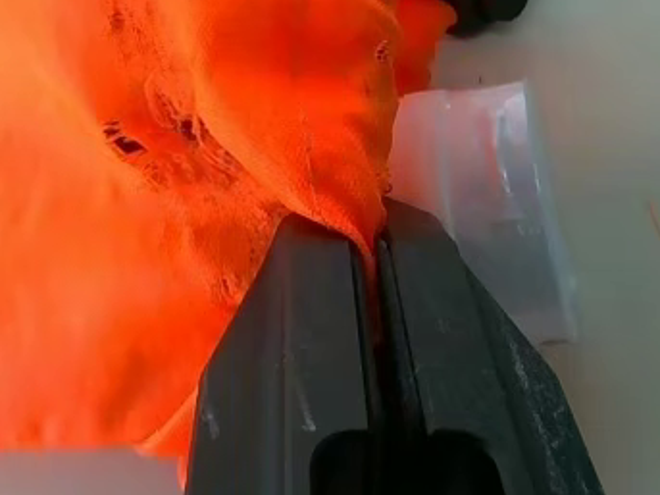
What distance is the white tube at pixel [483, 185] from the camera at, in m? 0.115 m
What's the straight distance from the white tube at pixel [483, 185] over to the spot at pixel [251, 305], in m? 0.052 m
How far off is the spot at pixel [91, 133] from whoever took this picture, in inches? 4.7 in
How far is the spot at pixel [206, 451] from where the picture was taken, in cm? 6.2 cm
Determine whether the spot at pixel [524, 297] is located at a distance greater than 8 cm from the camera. Yes
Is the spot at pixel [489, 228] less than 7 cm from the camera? No
